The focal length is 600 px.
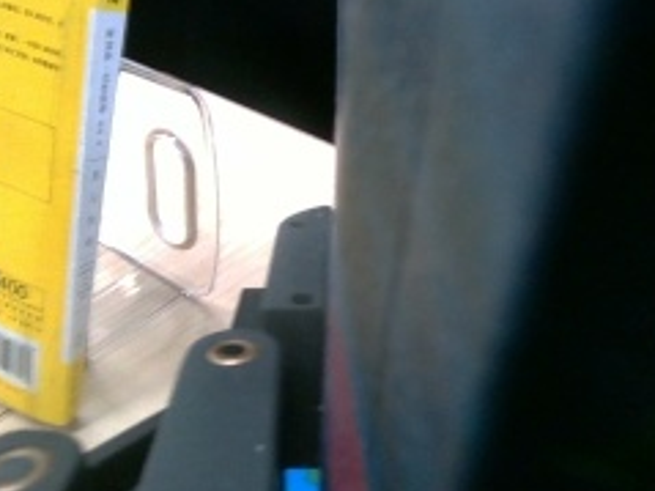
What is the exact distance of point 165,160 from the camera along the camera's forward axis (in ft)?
1.150

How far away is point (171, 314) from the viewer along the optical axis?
1.251ft

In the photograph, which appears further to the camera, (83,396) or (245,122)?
(245,122)

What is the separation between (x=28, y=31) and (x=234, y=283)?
0.225 m

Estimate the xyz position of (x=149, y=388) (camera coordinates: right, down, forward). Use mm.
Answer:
(-99, 79, 333)

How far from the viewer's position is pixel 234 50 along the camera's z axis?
4.584ft

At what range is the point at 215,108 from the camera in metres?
0.646

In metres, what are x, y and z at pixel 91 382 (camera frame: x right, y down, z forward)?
(-0.129, 0.075, 0.328)

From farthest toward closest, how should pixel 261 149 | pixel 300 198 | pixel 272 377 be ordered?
pixel 261 149, pixel 300 198, pixel 272 377

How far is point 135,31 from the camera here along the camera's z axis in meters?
1.560

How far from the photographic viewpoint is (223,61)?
1436 mm

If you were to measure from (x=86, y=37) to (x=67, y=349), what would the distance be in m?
0.143

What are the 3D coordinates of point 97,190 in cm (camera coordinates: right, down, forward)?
(-9.8, -2.4, 25.3)

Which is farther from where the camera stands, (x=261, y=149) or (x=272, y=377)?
(x=261, y=149)

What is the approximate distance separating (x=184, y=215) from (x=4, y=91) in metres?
0.139

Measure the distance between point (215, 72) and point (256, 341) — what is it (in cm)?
147.8

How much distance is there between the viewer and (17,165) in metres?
0.252

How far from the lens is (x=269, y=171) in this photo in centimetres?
55.6

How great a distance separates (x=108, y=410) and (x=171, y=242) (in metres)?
0.110

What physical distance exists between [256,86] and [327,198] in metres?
0.943

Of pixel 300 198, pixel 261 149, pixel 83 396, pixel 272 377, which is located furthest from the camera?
pixel 261 149

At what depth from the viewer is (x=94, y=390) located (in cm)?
32.4

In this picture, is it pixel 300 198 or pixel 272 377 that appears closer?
pixel 272 377
